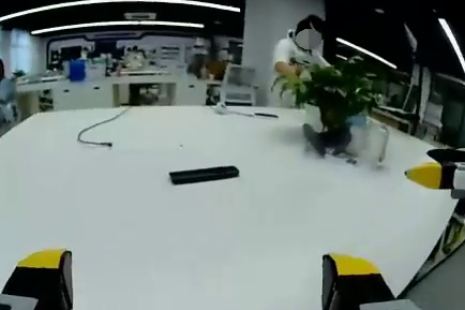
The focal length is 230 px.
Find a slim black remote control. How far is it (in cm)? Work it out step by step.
Pixel: (205, 175)
Opposite edges: (169, 179), (239, 171)
Size in the image = √((239 - 169)² + (179 - 171)²) = 70 px
Physical size ≈ 15.0 cm
Depth = focal length × physical size / size in the image = 230 × 15.0 / 70 = 49.3 cm
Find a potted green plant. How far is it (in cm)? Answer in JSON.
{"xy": [335, 104], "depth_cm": 65.5}
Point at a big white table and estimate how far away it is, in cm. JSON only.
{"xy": [146, 241], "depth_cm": 29.0}
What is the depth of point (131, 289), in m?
0.211
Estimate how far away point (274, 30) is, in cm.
301.4
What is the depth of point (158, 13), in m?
4.162
